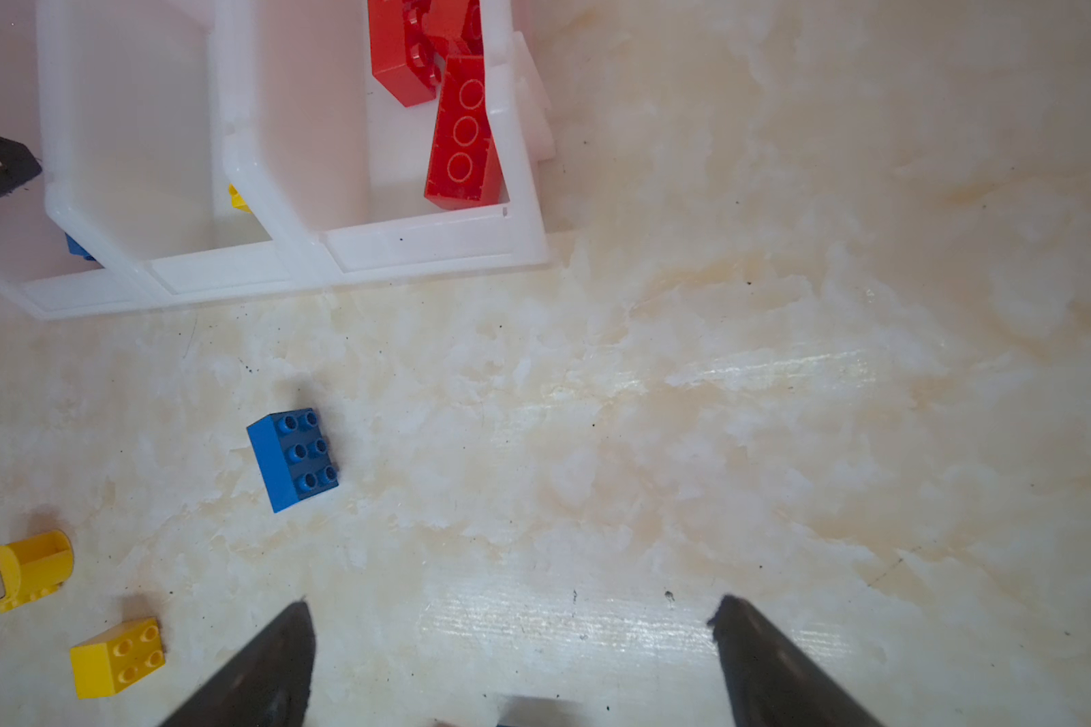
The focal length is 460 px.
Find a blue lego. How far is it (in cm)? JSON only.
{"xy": [287, 441], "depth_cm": 25.5}
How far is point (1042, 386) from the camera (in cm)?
17.3
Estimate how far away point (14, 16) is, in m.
0.279
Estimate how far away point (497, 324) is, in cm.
24.1
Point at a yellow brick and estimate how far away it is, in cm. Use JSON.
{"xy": [120, 657], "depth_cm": 29.9}
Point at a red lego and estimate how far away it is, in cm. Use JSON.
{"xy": [465, 180], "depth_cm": 21.9}
